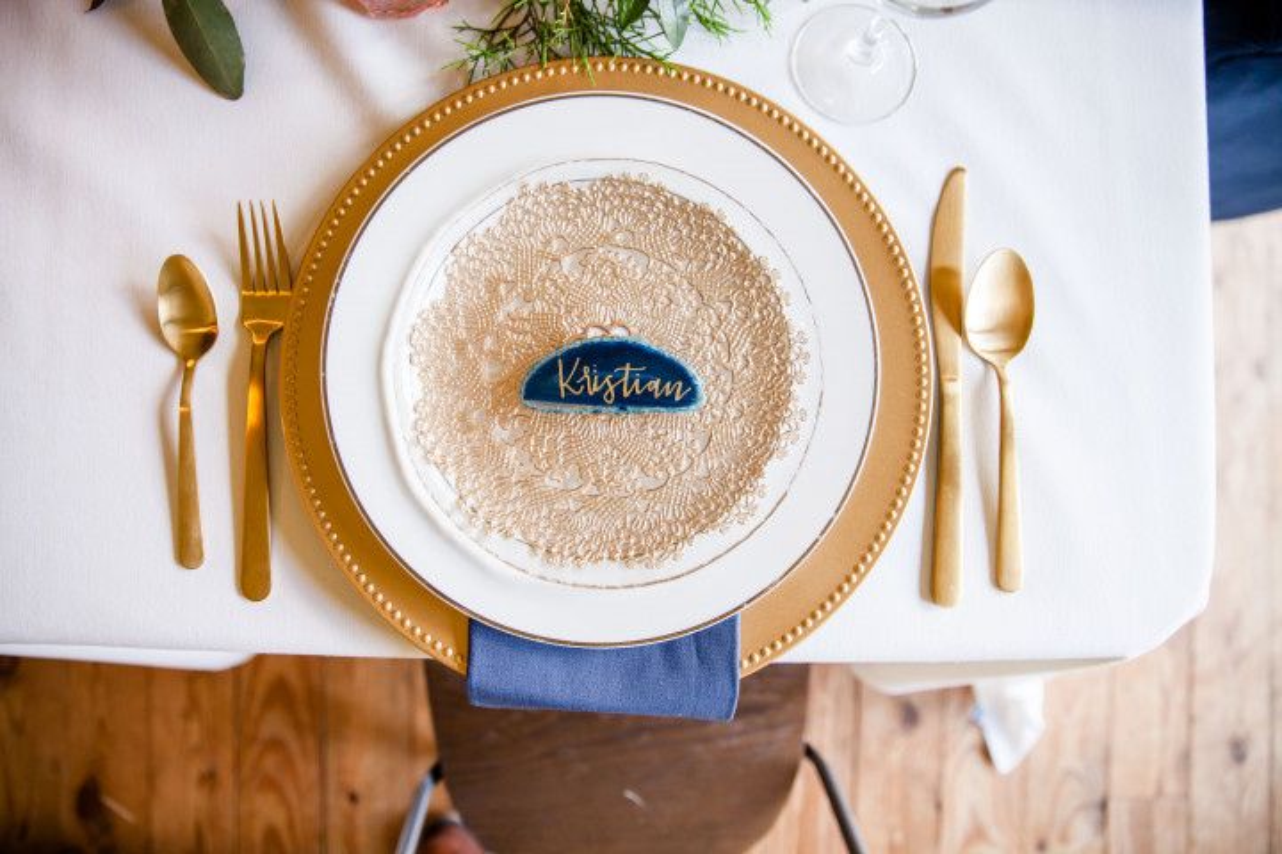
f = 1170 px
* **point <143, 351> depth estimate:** 618 millimetres.
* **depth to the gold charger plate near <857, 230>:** 597 millimetres.
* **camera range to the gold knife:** 607 millimetres.
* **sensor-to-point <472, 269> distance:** 576 millimetres.
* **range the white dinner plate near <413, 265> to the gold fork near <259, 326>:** 100 millimetres.
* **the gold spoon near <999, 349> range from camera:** 613 millimetres.
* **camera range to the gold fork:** 607 millimetres.
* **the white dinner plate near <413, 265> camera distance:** 567 millimetres.
